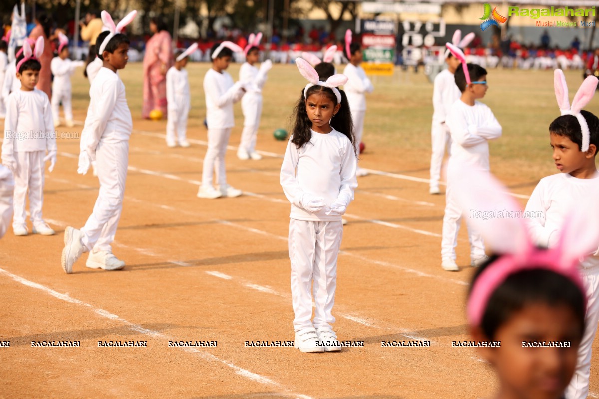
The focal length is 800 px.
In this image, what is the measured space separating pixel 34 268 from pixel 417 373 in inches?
171

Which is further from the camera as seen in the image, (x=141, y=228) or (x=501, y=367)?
(x=141, y=228)

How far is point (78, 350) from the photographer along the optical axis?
229 inches

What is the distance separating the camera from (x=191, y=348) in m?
5.93

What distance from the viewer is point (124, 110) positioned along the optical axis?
8.03 meters

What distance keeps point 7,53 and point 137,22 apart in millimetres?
36308

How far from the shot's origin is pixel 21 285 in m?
7.48

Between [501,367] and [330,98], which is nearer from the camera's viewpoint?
[501,367]

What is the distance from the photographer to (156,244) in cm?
937

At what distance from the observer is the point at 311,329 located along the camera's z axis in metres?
5.95

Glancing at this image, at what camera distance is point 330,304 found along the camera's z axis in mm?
6020

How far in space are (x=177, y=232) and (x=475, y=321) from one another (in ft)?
26.8

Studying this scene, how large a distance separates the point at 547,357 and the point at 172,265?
6793 millimetres

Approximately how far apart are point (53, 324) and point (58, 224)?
3980mm

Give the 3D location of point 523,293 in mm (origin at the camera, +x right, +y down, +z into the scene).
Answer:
(546, 228, 1948)

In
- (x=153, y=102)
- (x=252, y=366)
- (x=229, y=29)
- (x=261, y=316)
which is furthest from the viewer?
(x=229, y=29)

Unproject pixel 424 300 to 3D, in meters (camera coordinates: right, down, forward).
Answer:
(1.16, 0.94, 7.45)

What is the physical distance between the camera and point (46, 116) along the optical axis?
9484mm

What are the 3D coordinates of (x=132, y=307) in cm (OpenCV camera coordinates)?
(-144, 93, 691)

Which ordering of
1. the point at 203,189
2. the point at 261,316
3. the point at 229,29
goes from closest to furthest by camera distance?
the point at 261,316 → the point at 203,189 → the point at 229,29

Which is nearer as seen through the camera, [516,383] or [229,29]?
[516,383]

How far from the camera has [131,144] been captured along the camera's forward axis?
1747cm

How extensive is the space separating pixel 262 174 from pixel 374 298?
286 inches
